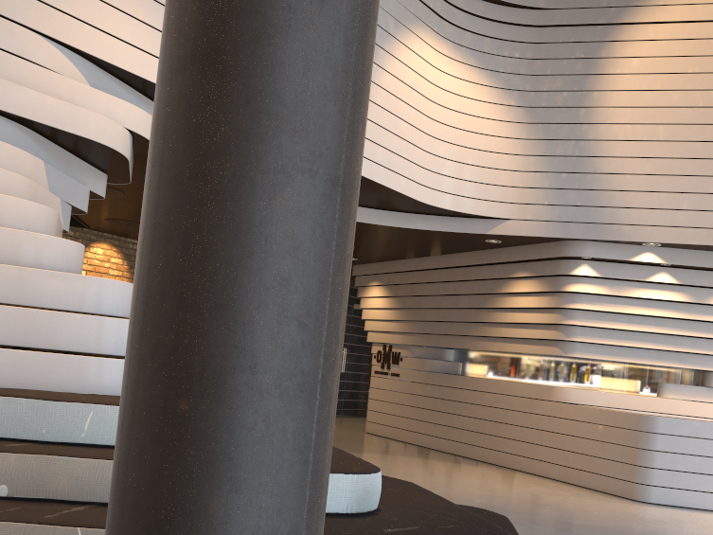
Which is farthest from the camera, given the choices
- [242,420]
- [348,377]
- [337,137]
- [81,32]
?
[348,377]

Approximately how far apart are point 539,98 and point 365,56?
8.26m

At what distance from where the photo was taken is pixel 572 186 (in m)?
9.08

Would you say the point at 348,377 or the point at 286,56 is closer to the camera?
the point at 286,56

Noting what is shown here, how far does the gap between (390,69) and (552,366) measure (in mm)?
4270

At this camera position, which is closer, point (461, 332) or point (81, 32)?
point (81, 32)

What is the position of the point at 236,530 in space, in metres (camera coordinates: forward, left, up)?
(1.28, 0.19, -0.41)

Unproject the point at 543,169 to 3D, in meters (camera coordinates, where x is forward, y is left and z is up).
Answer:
(9.21, -2.06, 1.06)

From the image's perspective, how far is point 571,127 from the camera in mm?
9172

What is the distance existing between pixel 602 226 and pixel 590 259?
52 centimetres

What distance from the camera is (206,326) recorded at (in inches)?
51.4

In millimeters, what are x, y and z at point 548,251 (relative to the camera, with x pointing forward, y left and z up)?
(9439, -2175, 179)

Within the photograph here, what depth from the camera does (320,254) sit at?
1.38 meters

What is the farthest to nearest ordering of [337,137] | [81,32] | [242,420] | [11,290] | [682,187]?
[682,187]
[81,32]
[11,290]
[337,137]
[242,420]

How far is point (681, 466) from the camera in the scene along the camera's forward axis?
8.35 metres

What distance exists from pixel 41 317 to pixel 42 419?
0.62m

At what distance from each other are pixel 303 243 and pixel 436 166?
779 centimetres

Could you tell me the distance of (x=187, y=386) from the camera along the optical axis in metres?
1.30

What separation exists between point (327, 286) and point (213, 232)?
0.68 feet

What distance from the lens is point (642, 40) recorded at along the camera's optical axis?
9.06 metres

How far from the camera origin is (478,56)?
9375mm

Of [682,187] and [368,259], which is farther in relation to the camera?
[368,259]

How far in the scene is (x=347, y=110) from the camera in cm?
143
